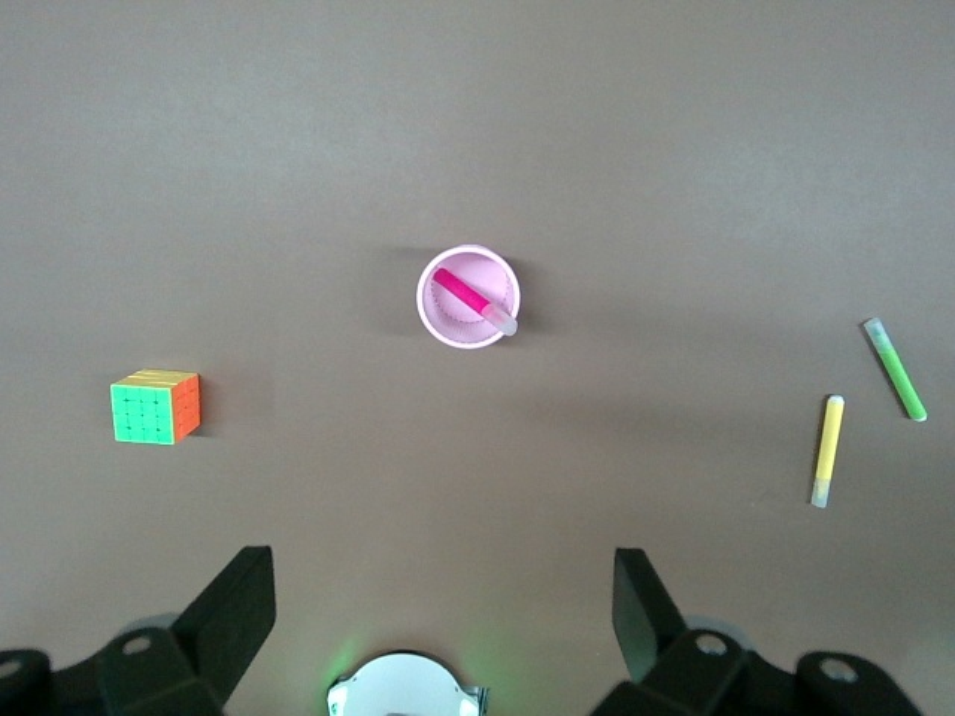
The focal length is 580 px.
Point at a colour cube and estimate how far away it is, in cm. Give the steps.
Pixel: (154, 402)
Opposite edges: (155, 370), (155, 443)
Apparent size = 443 - 370 = 73 px
True size ~ 7.6 cm
Depth = focal length * true size / apparent size = 580 * 7.6 / 73 = 60.4 cm
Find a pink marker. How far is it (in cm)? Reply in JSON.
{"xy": [463, 291], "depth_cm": 54.2}
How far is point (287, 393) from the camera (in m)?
0.626
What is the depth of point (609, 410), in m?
0.635
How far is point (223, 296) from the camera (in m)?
0.599
